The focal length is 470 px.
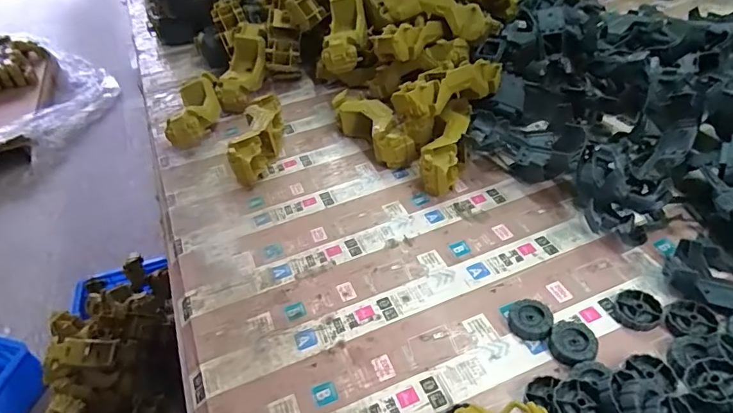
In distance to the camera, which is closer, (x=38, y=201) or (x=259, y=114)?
(x=259, y=114)

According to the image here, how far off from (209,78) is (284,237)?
0.384 m

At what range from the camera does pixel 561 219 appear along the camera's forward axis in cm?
54.2

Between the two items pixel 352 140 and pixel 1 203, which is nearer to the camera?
pixel 352 140

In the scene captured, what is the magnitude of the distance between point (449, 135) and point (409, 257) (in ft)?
0.588

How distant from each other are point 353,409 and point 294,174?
1.166 feet

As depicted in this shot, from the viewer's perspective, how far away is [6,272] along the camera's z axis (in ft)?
5.282

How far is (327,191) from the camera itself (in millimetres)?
624

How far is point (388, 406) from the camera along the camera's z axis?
39.7 centimetres

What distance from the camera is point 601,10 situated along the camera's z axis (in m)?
0.815

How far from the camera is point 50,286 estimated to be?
5.168ft

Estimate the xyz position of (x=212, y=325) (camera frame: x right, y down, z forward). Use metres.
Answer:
(-0.155, 0.120, 0.478)

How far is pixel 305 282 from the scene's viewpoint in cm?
50.9

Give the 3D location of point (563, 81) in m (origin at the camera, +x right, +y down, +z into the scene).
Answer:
(0.306, -0.193, 0.732)

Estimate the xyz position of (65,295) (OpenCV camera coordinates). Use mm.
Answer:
(-992, 292, 1557)

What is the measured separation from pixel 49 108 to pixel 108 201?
88.5 centimetres

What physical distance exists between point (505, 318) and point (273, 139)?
1.357 feet

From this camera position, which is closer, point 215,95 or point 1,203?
point 215,95

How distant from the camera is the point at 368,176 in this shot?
0.639 m

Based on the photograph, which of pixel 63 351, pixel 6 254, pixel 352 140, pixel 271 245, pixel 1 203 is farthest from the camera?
pixel 1 203

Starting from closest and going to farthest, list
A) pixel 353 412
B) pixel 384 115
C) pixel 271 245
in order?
1. pixel 353 412
2. pixel 271 245
3. pixel 384 115

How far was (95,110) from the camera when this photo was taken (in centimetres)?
246.5

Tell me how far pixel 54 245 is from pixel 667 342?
1890mm
